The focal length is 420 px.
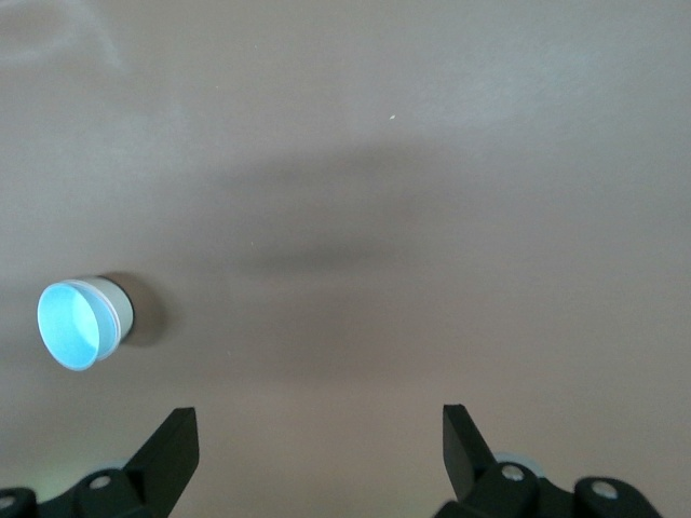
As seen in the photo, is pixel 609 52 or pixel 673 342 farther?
pixel 673 342

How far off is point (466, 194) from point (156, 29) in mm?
420

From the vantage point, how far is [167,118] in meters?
0.529

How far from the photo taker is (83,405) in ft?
2.351

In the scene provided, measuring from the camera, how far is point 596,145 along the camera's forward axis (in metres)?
0.442

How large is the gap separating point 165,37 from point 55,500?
532mm

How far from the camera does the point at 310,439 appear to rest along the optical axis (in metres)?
0.641

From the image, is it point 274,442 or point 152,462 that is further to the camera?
point 274,442

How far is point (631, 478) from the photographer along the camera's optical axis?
1.808 feet

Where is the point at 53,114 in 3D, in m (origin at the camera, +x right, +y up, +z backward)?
(-0.398, 0.197, -0.558)

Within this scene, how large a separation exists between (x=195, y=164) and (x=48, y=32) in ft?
0.804

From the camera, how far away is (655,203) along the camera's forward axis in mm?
448

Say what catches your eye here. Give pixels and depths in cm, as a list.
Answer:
- blue bowl (68, 327): 57.8 cm
- white outer wall (117, 305): 57.7 cm

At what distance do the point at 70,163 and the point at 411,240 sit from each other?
0.480 m

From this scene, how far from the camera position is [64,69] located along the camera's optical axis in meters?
0.535

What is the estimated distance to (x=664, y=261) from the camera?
464 mm

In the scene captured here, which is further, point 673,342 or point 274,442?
point 274,442

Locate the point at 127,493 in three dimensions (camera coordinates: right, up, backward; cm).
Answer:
(-5.3, -5.6, -9.9)
